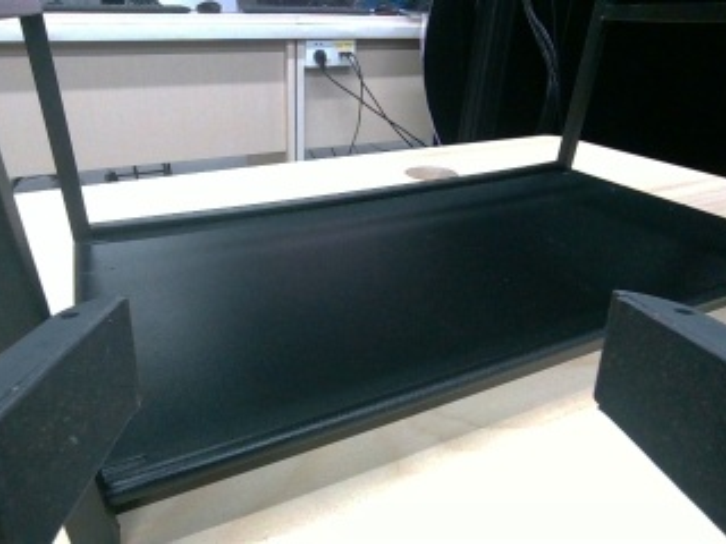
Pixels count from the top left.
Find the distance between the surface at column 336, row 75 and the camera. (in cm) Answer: I'd say 142.1 centimetres.
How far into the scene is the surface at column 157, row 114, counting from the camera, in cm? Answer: The depth is 123.4 centimetres.
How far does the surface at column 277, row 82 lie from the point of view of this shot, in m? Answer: 1.349 metres.
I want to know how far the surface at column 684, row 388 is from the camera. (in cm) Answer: The surface at column 684, row 388 sits about 7.8 centimetres away.
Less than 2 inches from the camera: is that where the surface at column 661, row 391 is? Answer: No.
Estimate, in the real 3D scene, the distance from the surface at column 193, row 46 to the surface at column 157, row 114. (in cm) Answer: The distance is about 19.4 centimetres.
